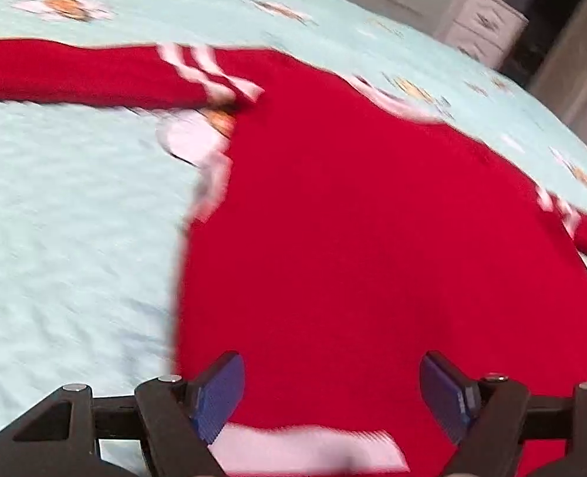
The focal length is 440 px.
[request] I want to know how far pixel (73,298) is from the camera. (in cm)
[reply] It's 18.1 centimeters away.
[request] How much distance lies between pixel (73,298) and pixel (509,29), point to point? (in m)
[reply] That's roughly 2.649 meters.
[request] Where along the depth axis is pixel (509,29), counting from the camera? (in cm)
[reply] 210.0 centimeters from the camera.
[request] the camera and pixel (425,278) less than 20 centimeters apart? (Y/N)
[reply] N.
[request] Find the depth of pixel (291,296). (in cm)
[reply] Roughly 22.4 centimeters.
